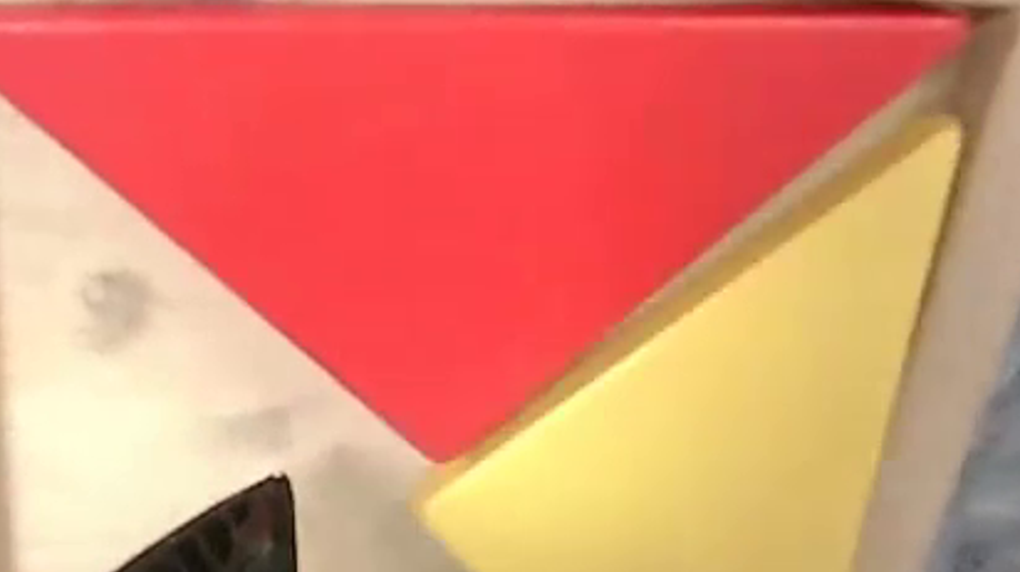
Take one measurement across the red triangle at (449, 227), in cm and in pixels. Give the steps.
Physical span ≈ 5.1 cm
Edges: (449, 7), (450, 457)
Span in the image = √((450 - 449)² + (457 - 7)²) = 450 px
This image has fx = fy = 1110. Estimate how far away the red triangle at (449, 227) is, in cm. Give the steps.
Distance = focal length · physical span / span in the image = 1110 · 5.1 / 450 = 12.6 cm
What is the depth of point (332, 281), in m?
0.119
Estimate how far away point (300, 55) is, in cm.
10.8
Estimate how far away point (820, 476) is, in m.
0.130
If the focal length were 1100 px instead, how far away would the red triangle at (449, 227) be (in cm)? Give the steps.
Distance = focal length · physical span / span in the image = 1100 · 5.1 / 450 = 12.5 cm
